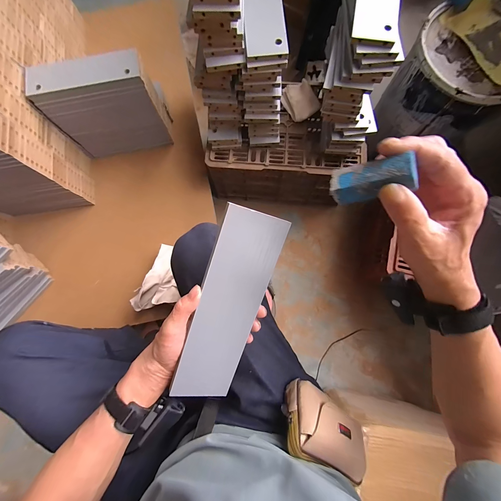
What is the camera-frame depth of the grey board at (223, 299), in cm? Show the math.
Edge pixels: (260, 212), (190, 397)
Physical size across the line of sight ≈ 25.6 cm
Apparent size = √((260 - 190)² + (397 - 212)²) = 198 px
Focal length ≈ 240 px
Depth = focal length × physical size / apparent size = 240 × 25.6 / 198 = 31.0 cm
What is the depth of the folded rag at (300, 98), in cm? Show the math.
Edge pixels: (288, 84), (307, 119)
Physical size across the line of sight ≈ 11.5 cm
Apparent size = √((307 - 288)² + (119 - 84)²) = 40 px
Depth = focal length × physical size / apparent size = 240 × 11.5 / 40 = 69.0 cm
